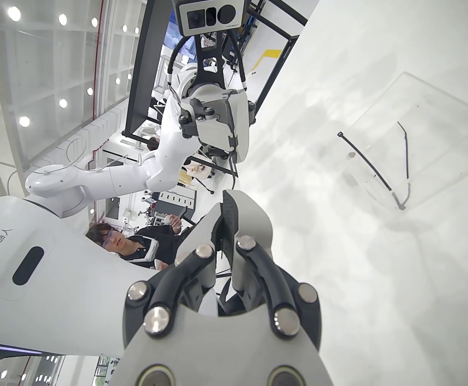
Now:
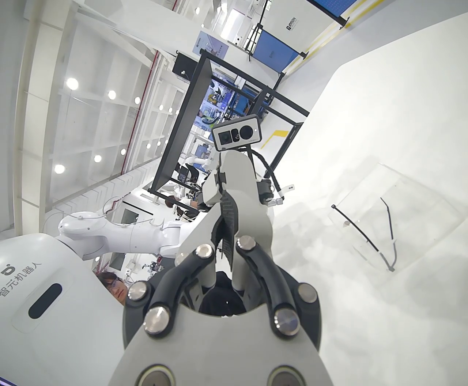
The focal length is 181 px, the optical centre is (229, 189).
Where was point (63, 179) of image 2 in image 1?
[31, 133]
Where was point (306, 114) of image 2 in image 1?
[304, 22]
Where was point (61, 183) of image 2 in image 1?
[31, 137]
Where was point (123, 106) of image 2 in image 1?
[79, 32]
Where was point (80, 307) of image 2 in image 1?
[70, 264]
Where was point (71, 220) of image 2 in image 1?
[38, 176]
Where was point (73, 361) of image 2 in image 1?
[75, 314]
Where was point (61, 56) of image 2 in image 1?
out of view
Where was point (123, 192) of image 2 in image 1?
[100, 139]
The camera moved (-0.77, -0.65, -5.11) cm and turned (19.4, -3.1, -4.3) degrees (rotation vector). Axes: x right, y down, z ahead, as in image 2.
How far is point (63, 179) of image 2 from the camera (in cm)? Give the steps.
Match in image 1: (31, 133)
Lens distortion: too large to triangulate
Estimated depth ≈ 340.1 cm
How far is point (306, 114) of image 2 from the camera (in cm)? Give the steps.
Match in image 1: (304, 22)
Lens distortion: too large to triangulate
Estimated depth ≈ 81.0 cm
